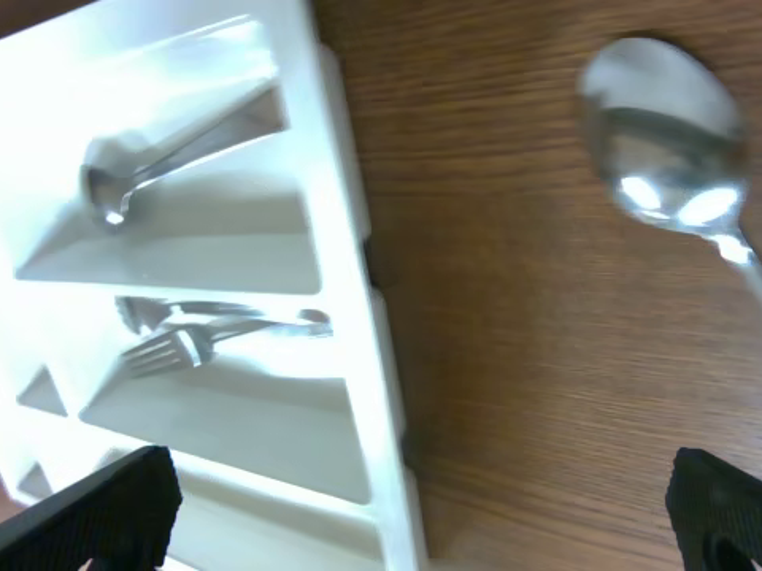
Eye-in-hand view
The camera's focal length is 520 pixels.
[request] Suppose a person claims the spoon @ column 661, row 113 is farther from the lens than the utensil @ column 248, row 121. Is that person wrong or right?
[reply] wrong
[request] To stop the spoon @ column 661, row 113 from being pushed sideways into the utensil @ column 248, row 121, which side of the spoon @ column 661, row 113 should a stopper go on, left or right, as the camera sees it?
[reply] left
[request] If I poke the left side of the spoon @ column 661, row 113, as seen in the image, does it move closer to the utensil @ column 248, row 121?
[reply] no
